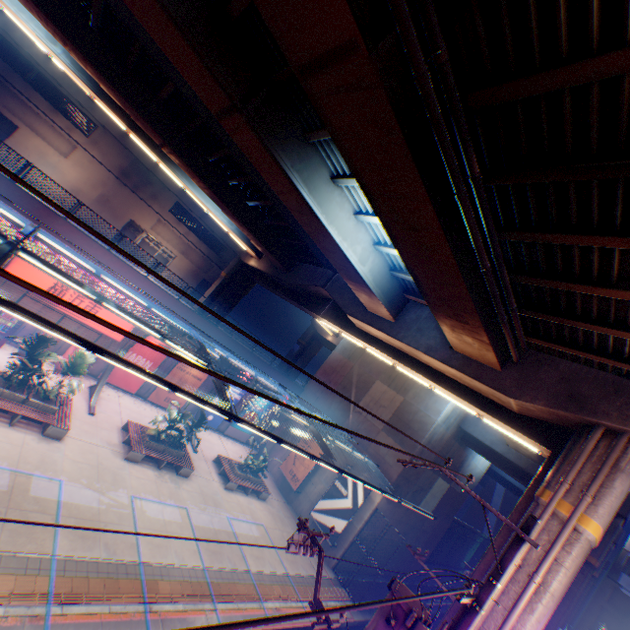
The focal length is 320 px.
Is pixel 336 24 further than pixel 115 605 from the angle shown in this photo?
No

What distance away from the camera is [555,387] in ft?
34.8

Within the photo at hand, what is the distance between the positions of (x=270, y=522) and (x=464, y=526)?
33447 millimetres

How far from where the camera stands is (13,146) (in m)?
29.1

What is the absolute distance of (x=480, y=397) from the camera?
1313 cm

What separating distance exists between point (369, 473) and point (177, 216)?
115 ft

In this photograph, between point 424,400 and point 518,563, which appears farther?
point 424,400

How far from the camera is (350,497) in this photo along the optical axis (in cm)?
2169

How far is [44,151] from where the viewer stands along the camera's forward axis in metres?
30.3

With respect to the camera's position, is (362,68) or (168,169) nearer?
(362,68)

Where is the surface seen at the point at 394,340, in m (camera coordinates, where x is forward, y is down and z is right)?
(15.72, 1.25, 3.95)

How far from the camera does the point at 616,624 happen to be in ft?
89.4

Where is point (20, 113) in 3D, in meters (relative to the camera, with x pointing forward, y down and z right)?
(28.89, -18.46, -27.04)

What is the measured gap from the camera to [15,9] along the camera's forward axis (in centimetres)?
1667

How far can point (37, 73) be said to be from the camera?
28625 millimetres

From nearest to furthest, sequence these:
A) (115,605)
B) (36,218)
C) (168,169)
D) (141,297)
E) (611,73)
(611,73) < (115,605) < (141,297) < (36,218) < (168,169)

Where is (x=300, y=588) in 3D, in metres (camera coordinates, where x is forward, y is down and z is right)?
(16.80, 14.57, -0.76)

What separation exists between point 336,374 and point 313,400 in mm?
3185

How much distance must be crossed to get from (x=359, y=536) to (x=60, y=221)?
2661 cm

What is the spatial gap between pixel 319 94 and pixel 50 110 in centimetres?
3719

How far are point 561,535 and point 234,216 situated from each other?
21.6 meters

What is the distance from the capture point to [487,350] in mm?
11336

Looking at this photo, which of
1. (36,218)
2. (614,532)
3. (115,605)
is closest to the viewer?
(115,605)
